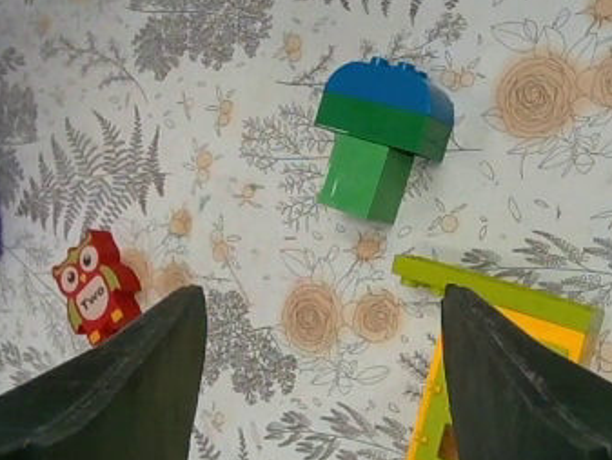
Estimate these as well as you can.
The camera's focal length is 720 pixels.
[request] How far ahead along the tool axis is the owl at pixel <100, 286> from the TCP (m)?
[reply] 0.184
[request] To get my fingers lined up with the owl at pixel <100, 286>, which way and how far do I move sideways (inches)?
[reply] left: 5.9
